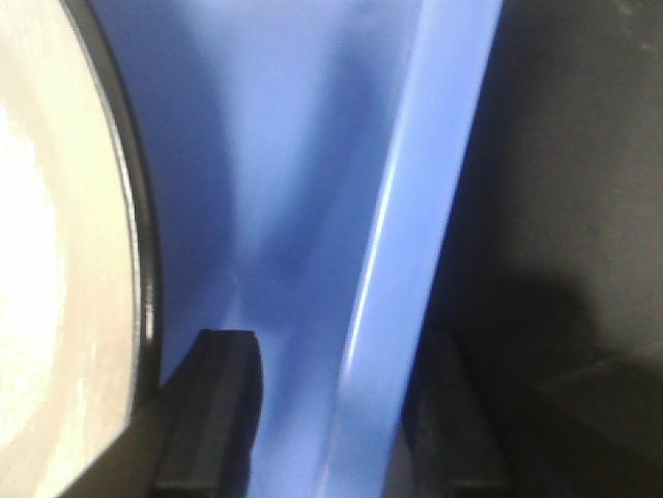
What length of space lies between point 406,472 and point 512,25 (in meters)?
0.105

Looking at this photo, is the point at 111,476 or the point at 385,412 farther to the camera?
the point at 385,412

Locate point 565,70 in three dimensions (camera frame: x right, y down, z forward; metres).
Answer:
(0.051, -0.036, 0.113)

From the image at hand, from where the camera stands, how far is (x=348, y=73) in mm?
122

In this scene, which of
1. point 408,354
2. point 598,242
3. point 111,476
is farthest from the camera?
point 598,242

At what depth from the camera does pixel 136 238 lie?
9.2cm

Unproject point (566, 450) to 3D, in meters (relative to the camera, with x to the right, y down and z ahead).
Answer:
(0.048, 0.045, 0.106)

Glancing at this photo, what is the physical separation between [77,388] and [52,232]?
3.7 cm

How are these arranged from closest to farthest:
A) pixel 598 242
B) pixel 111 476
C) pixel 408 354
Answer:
pixel 111 476 < pixel 408 354 < pixel 598 242

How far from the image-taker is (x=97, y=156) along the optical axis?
9.7 cm

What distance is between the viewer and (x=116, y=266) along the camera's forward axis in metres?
0.100

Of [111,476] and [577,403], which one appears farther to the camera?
[577,403]

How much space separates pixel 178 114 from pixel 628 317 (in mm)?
116

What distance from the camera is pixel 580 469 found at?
0.104 m

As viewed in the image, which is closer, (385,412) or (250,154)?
(385,412)

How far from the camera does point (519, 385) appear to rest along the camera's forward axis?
0.114m

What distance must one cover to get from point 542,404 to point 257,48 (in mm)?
105

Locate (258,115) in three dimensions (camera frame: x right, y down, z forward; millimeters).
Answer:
(-18, -30, 130)

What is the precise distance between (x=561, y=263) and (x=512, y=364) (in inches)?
1.02

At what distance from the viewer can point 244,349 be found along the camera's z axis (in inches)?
3.74

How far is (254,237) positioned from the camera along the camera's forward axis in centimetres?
13.2

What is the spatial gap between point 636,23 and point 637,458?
3.52 inches

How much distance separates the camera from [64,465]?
0.117m
